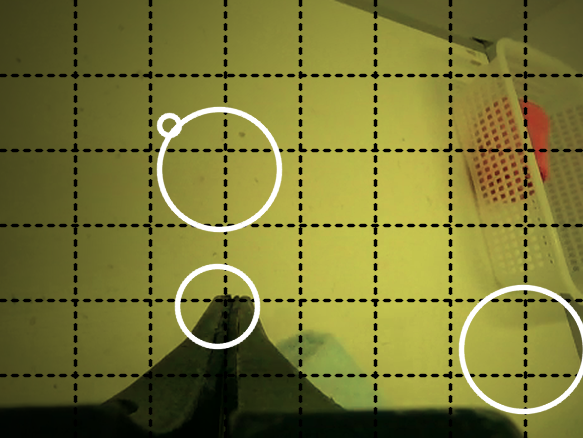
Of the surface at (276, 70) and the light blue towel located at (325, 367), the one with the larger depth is the surface at (276, 70).
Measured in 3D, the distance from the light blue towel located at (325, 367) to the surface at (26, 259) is 0.25 metres.
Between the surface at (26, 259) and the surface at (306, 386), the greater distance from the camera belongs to the surface at (26, 259).
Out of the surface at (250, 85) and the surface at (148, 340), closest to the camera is the surface at (148, 340).
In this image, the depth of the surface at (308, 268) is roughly 0.47 metres.
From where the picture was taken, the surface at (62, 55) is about 0.38 metres away.
